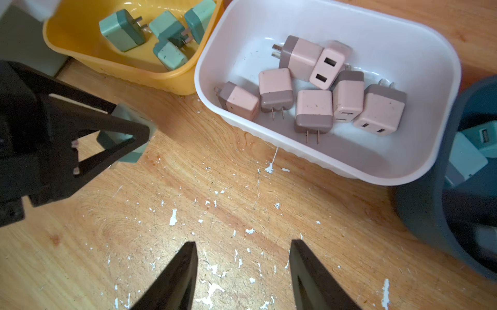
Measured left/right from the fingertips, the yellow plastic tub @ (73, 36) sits 0.269 metres left.
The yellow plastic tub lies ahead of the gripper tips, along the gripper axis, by 0.254 metres.
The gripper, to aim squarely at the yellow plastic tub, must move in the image up.
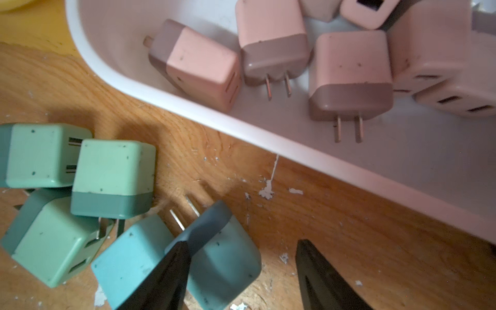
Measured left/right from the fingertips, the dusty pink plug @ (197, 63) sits 0.025 metres left.
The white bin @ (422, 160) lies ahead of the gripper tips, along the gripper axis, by 0.042 metres.
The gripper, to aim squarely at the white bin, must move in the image up.
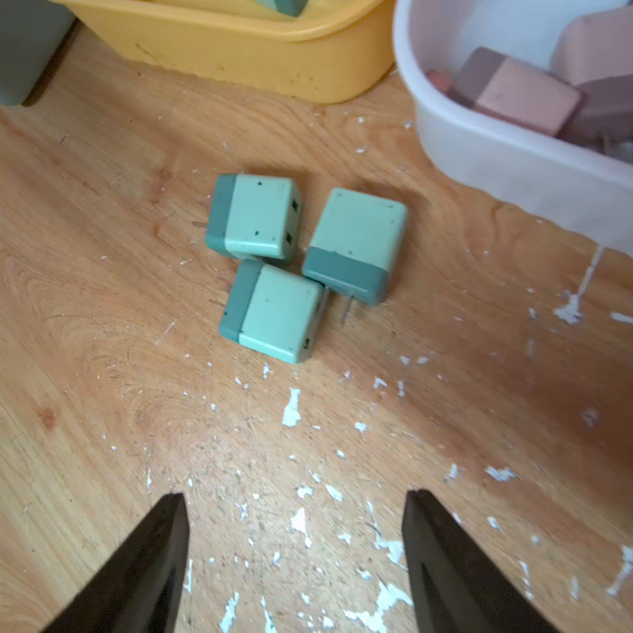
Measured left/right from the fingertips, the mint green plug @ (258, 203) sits 0.021 metres left.
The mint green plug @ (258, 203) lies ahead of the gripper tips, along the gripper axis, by 0.130 metres.
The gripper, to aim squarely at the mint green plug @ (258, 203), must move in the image up.
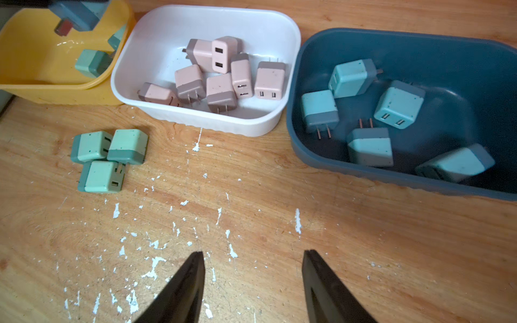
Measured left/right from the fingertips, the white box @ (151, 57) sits 0.170 metres left.
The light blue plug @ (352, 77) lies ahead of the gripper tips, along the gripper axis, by 0.184 metres.
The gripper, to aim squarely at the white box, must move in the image up.
